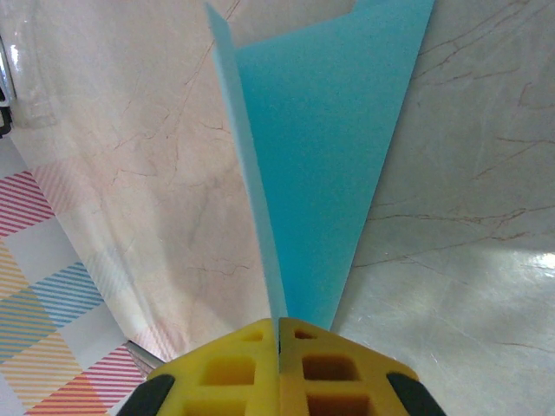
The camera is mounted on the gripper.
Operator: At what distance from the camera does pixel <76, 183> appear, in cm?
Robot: 35
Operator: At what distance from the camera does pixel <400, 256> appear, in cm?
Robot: 11
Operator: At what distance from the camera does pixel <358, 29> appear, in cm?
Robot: 9
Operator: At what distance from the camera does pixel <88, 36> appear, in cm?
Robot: 19
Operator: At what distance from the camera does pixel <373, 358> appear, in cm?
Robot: 7
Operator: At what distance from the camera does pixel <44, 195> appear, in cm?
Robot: 52
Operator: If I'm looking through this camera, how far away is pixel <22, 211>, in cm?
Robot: 54
